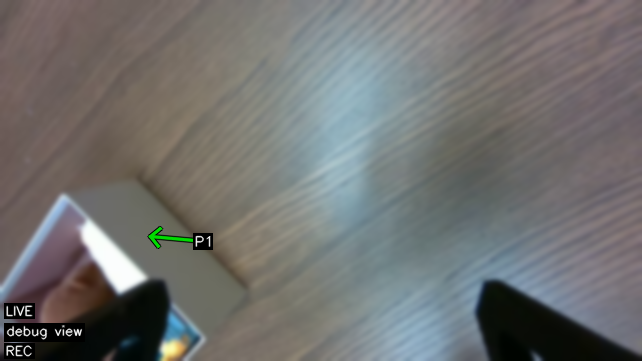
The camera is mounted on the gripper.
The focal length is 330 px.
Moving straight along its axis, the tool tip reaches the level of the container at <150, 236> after 207 mm.
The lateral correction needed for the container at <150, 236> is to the left.
